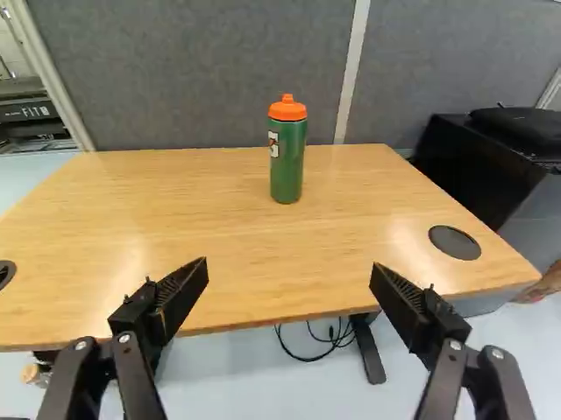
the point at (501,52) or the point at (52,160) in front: The point at (501,52).
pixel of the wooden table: (194,227)
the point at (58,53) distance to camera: 508 mm.
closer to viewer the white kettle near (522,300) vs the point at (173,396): No white kettle in view.
